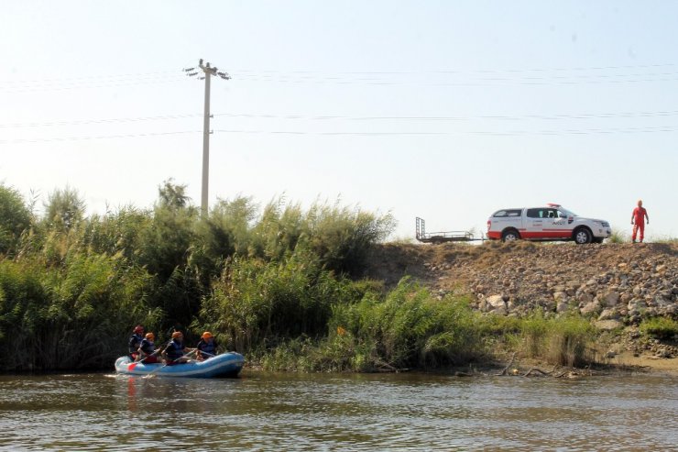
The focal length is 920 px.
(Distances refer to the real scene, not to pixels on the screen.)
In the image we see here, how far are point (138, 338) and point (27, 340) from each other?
3.60 meters

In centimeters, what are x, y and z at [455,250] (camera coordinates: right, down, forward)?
(481, 102, 3788)

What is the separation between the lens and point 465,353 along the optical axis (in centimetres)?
2792

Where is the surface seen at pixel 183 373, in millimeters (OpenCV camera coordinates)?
(-4463, 4239, 26422)

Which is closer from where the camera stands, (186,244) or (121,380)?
(121,380)

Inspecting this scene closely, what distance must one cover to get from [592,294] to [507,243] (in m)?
6.84

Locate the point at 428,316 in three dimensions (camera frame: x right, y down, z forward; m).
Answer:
(2.68, 2.72, 27.58)

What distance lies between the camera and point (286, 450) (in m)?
15.6

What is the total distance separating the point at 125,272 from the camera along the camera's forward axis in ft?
101

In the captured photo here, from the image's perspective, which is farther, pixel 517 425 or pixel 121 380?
pixel 121 380

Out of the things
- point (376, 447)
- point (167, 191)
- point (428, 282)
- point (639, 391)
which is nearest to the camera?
point (376, 447)

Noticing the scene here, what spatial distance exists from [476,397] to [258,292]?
9.86 meters

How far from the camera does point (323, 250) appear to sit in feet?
115

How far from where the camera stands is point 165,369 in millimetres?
26734

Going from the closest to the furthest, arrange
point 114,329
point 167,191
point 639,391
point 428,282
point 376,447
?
point 376,447 < point 639,391 < point 114,329 < point 428,282 < point 167,191

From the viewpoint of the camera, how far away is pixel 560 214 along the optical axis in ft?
125

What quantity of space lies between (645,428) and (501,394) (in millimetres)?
5152

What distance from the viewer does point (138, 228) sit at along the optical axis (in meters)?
34.0

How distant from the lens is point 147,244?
3312 centimetres

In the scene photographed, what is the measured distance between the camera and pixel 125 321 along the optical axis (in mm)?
29609

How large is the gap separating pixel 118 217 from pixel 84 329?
276 inches

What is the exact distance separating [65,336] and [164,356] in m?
3.48

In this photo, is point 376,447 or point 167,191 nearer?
point 376,447
